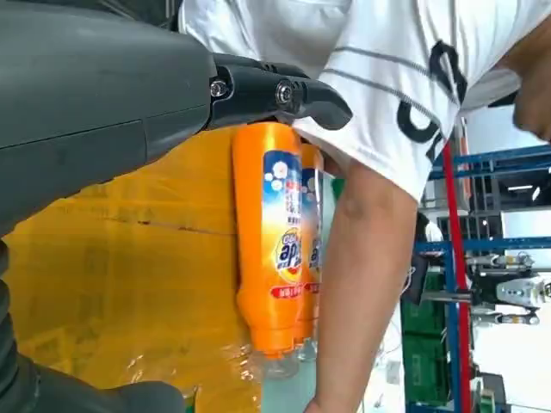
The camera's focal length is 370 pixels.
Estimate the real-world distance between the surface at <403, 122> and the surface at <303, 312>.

25.2cm

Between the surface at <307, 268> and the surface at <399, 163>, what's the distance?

18.4cm

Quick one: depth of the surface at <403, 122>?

34.1cm

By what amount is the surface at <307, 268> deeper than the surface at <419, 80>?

13.1cm

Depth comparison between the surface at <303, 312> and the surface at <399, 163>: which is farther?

The surface at <303, 312>

